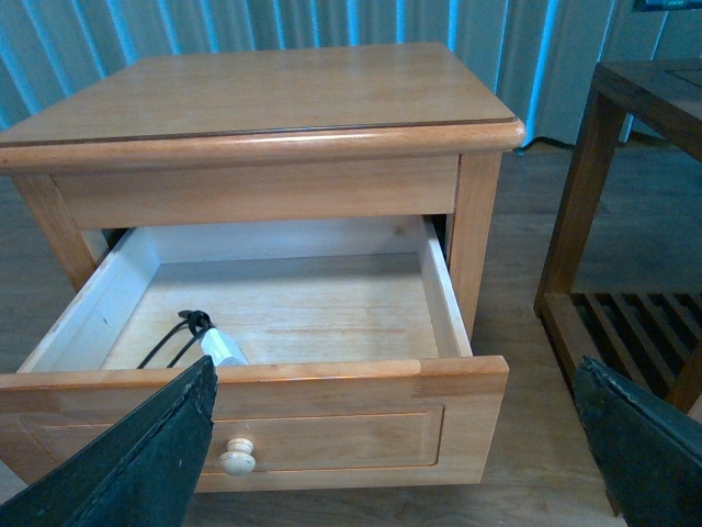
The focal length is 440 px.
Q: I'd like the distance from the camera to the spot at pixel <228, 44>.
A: By my estimate, the spot at pixel <228, 44> is 137.5 cm from the camera.
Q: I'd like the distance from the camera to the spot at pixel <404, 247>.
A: By my estimate, the spot at pixel <404, 247> is 54.5 cm from the camera.
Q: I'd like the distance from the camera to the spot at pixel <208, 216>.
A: By my estimate, the spot at pixel <208, 216> is 42.3 cm from the camera.
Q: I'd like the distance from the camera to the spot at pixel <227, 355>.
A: By my estimate, the spot at pixel <227, 355> is 38.6 cm from the camera.
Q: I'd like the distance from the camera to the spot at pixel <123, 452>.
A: By my estimate, the spot at pixel <123, 452> is 6.7 cm from the camera.
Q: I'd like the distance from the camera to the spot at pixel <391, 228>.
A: By my estimate, the spot at pixel <391, 228> is 52.8 cm from the camera.
